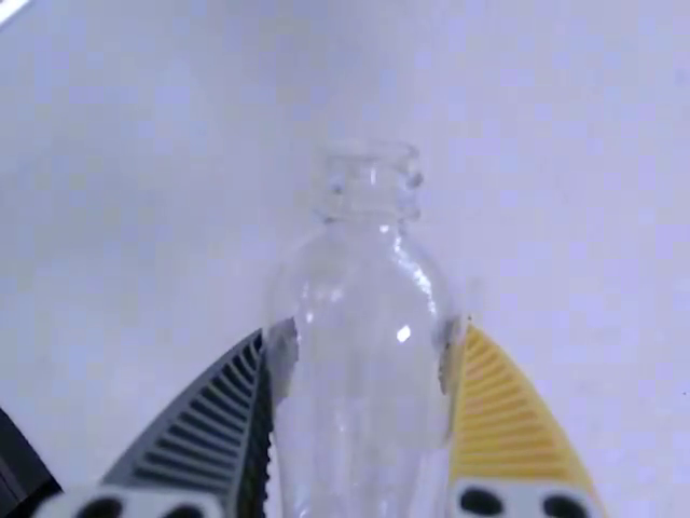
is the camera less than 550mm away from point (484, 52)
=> yes
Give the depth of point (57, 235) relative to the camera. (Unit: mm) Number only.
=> 260
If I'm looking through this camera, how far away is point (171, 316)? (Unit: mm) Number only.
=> 256
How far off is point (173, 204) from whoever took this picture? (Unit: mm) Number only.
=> 253
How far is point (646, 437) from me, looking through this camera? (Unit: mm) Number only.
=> 233
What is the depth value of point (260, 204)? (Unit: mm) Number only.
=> 248
